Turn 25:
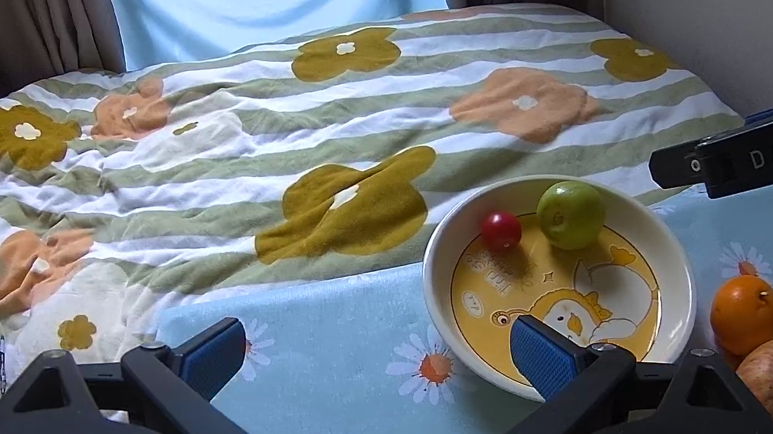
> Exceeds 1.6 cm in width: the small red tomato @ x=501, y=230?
Yes
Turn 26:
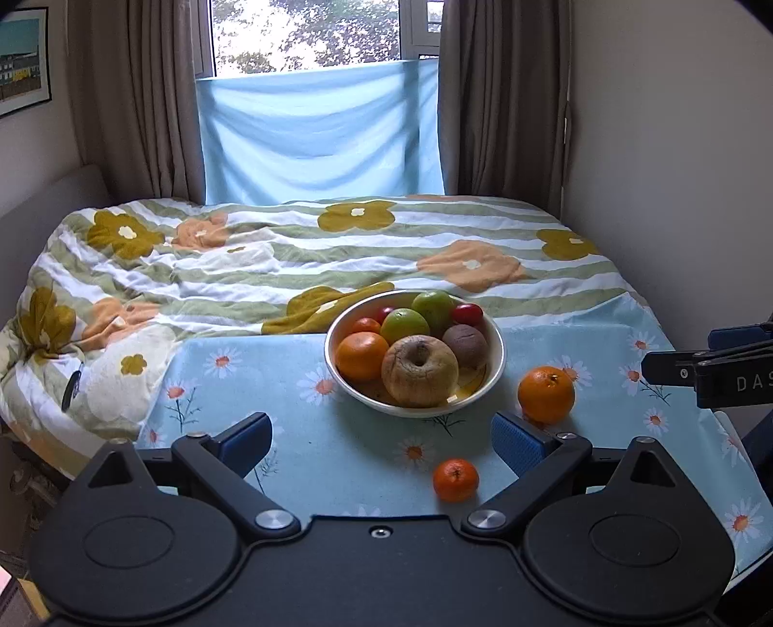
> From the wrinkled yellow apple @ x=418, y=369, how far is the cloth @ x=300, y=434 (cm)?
About 13.4 cm
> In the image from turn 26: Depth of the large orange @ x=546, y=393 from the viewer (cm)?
About 31.7 cm
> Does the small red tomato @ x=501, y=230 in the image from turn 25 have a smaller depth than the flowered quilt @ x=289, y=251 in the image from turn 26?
Yes
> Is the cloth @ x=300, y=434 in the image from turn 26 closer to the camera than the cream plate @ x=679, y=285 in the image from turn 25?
No
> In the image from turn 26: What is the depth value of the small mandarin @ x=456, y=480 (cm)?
About 27.0 cm
